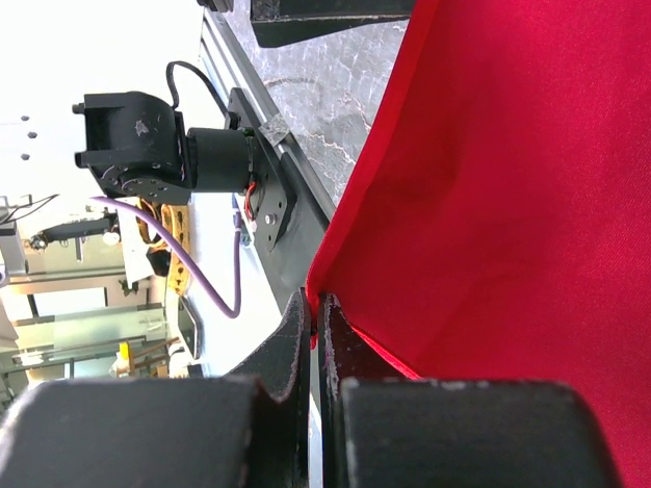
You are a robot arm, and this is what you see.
| the point at 119,204 depth value | 13.4 inches. |
| the point at 291,180 distance from viewpoint | 13.8 inches. |
| the point at 217,79 distance to camera | 21.4 inches. |
| the point at 470,333 distance to camera | 6.7 inches. |
